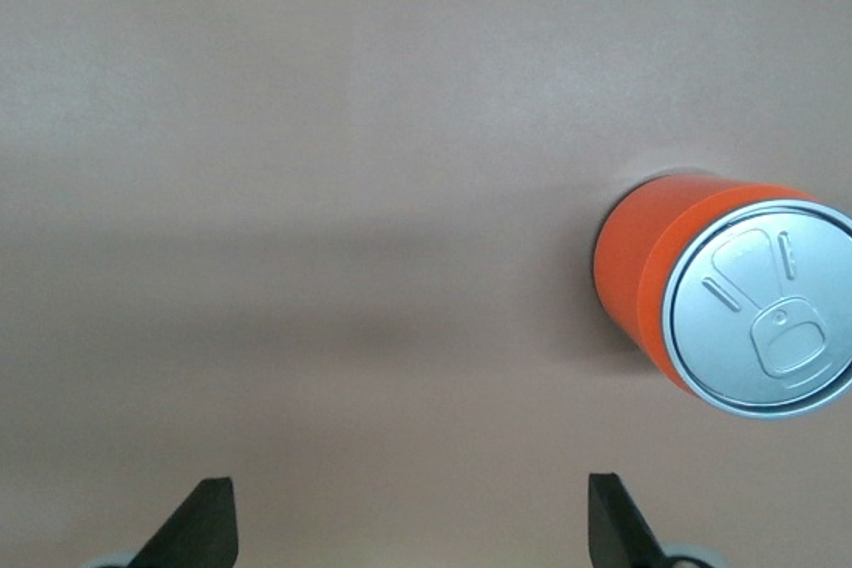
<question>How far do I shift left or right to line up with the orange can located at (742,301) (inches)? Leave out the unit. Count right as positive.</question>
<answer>8.8</answer>
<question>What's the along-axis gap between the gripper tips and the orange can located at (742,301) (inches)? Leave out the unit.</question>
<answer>10.6</answer>
